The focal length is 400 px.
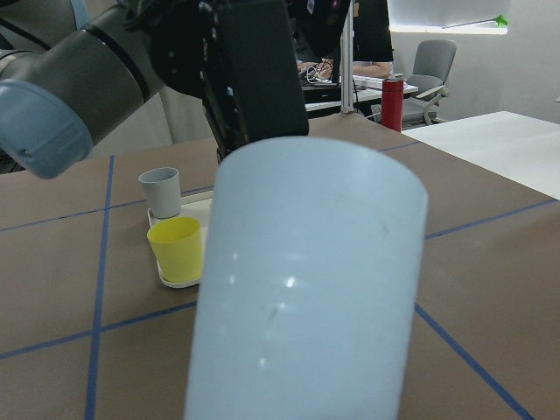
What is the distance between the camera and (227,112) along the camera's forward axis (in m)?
0.250

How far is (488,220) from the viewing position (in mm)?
696

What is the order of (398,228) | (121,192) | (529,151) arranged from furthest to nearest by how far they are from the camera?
(529,151) → (121,192) → (398,228)

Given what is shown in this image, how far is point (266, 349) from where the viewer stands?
0.146 metres

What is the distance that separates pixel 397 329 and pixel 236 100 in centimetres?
14.5

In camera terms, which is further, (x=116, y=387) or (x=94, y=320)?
(x=94, y=320)

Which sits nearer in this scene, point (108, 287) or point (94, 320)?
point (94, 320)

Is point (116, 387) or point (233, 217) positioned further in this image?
point (116, 387)

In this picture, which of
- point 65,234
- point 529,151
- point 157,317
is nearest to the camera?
point 157,317

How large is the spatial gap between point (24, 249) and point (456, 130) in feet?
4.442

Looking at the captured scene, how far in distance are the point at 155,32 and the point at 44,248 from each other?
2.033 ft

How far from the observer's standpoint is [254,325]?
0.149 metres

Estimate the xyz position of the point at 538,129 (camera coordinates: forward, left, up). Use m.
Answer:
(1.394, -0.890, 0.275)

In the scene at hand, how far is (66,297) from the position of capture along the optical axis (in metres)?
0.605

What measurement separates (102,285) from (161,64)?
1.472ft

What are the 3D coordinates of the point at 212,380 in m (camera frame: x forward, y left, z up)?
(0.153, 0.026, -0.065)

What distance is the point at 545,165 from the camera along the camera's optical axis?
1.109 metres

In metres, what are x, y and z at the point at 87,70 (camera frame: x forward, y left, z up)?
(0.329, 0.157, 0.113)

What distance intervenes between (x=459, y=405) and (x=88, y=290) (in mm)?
523

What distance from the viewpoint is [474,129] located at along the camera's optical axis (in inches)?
57.16

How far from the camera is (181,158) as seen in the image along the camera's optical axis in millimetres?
1136

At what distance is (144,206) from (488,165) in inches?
36.54

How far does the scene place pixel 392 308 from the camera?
16.0cm
